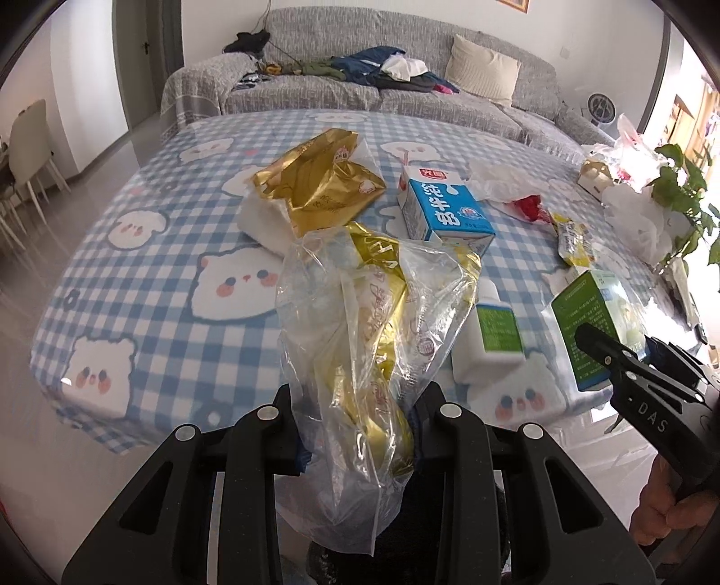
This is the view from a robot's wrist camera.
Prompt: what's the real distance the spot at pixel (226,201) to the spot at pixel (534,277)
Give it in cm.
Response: 35.0 centimetres

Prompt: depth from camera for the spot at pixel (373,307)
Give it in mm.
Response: 80 millimetres

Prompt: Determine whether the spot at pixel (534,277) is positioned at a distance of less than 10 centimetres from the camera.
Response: No

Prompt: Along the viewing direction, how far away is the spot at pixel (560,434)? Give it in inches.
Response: 6.3 inches

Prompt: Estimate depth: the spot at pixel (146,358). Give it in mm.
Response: 164 millimetres

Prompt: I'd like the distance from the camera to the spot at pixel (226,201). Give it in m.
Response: 0.278 metres

